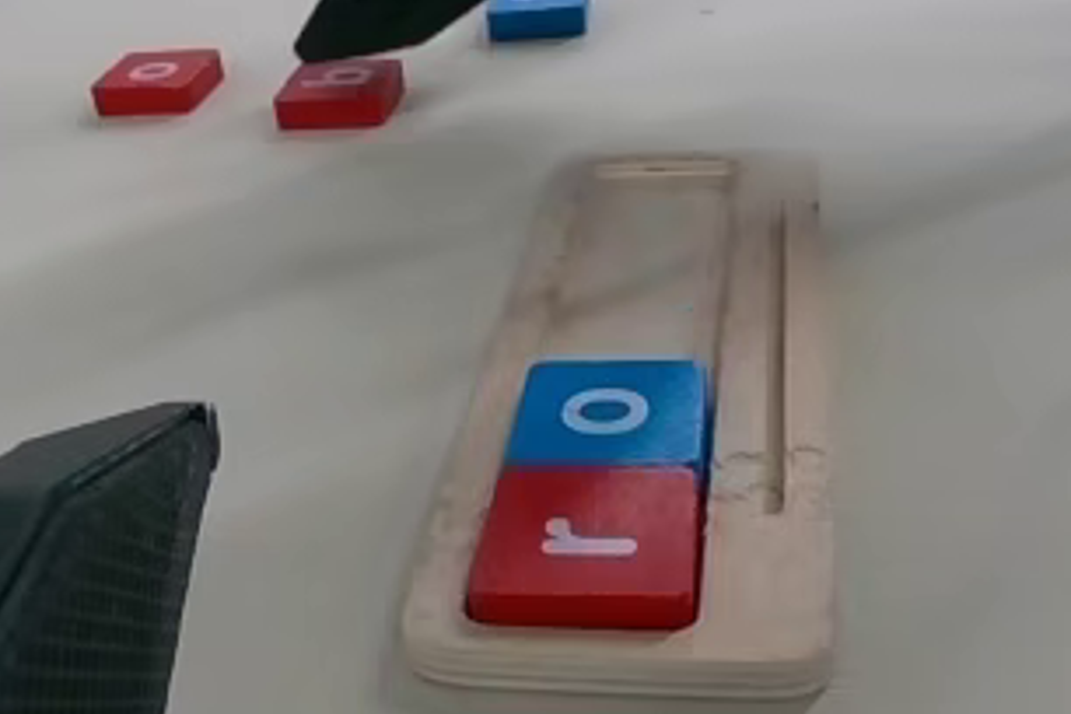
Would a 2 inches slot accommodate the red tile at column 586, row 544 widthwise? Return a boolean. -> True
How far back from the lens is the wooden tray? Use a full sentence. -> The wooden tray is at a depth of 10.5 inches.
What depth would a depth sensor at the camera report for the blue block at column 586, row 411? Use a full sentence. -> Along the camera's viewing axis, the blue block at column 586, row 411 is 8.4 inches out.
